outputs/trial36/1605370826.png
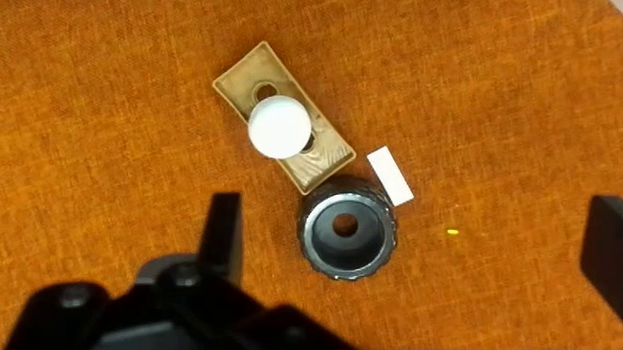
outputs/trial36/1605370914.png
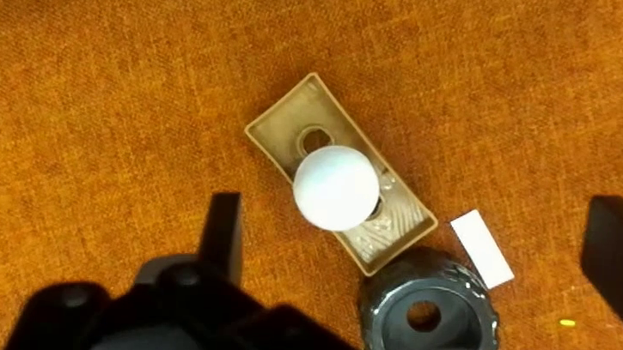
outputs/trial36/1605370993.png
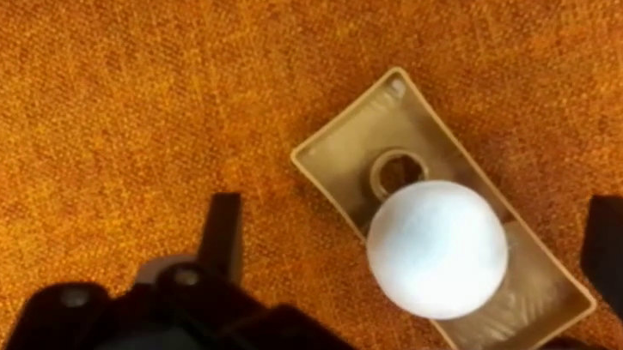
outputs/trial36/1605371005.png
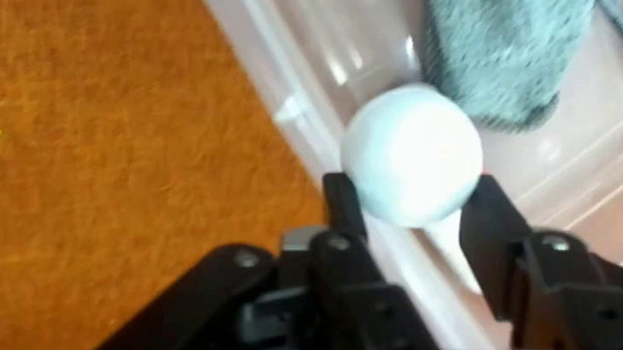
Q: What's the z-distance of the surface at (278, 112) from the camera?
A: 22.7 cm
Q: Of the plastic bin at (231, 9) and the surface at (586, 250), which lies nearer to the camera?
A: the surface at (586, 250)
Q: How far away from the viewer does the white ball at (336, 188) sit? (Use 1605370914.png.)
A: 26.0 cm
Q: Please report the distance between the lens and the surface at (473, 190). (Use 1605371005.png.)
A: 16.1 cm
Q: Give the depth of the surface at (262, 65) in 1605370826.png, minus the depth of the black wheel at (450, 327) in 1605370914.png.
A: 8.3 cm
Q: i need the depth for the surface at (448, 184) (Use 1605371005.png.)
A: 15.9 cm
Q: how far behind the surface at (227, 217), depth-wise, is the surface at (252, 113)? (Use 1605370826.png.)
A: 22.2 cm
